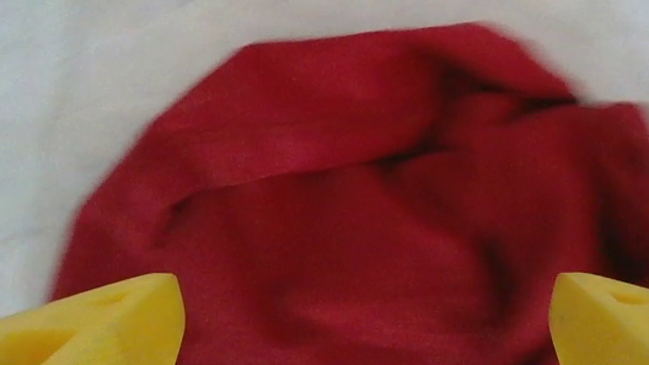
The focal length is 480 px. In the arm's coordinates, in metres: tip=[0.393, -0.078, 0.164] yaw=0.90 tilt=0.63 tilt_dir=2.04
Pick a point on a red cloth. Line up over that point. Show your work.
Red cloth: at (365, 204)
Where the gripper would land: (282, 229)
Offset right in the image ≈ 0.037 m
Offset up in the image ≈ 0.010 m
Image right, in the arm's axes = (cos(yaw), sin(yaw)) = (cos(0.90), sin(0.90)) = (0.622, 0.783)
Image up, in the arm's axes = (-sin(yaw), cos(yaw)) = (-0.783, 0.622)
Move = offset right × image right + offset up × image up = 0.037 × (0.622, 0.783) + 0.010 × (-0.783, 0.622) = (0.015, 0.035) m
Goal = tip + move = (0.393, -0.078) + (0.015, 0.035) = (0.408, -0.043) m
Distance to move = √(0.015² + 0.035²) = 0.038 m
Already lined up (within 0.02 m)? 0.038 ≥ 0.02, so no
